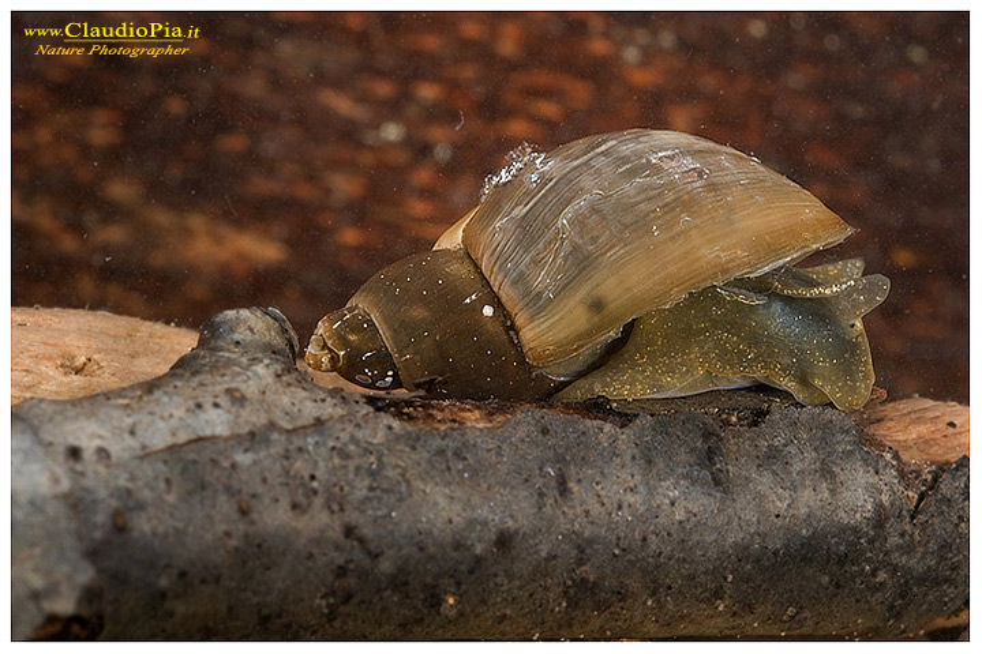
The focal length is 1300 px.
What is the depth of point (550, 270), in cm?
7.0
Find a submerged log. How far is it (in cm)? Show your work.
Pixel: (469, 514)
Opposite edges: (12, 500), (967, 527)
Span in the image = sqrt((967 - 12)**2 + (527 - 500)**2) = 955 px
True span ~ 4.5 cm
Depth = focal length * true span / span in the image = 1300 * 4.5 / 955 = 6.1 cm
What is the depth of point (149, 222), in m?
0.085
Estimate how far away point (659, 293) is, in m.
0.068
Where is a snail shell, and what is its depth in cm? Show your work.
Pixel: (577, 269)
Opposite edges: (307, 359), (806, 191)
Span in the image = sqrt((806 - 307)**2 + (359 - 191)**2) = 527 px
True span ~ 2.9 cm
Depth = focal length * true span / span in the image = 1300 * 2.9 / 527 = 7.2 cm
